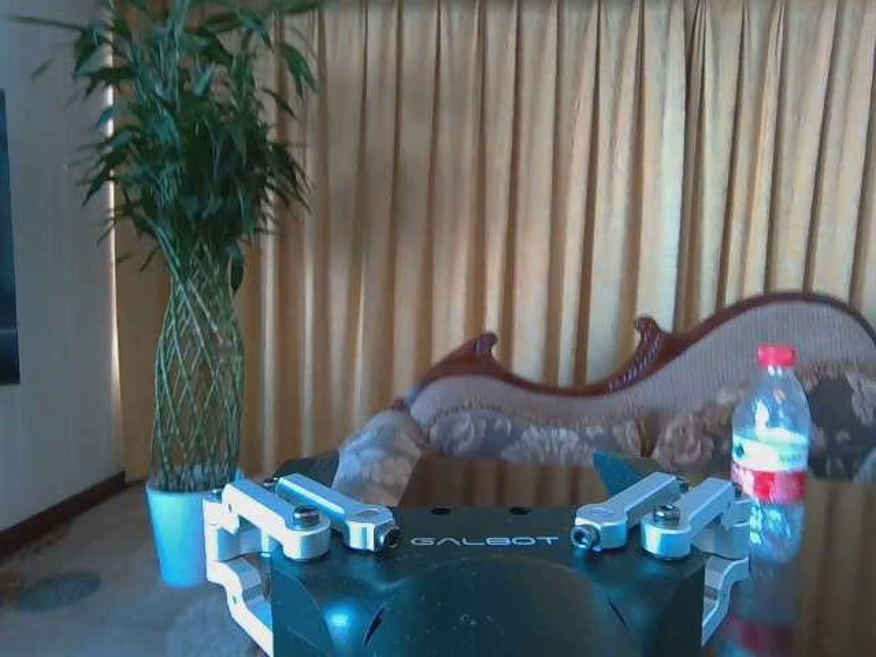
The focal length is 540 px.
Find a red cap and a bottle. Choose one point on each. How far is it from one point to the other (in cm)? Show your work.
Red cap: pixel (771, 355), depth ≈ 52.6 cm
Bottle: pixel (771, 420), depth ≈ 51.6 cm
Offset across the image ≈ 6.3 cm
Depth offset = 52.6 - 51.6 = 1.0 cm
Total distance = √(offset across the image² + depth offset²) = √(6.3² + 1.0²) = 6.4 cm
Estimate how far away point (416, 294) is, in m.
2.505
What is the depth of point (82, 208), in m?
2.338
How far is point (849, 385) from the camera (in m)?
1.591
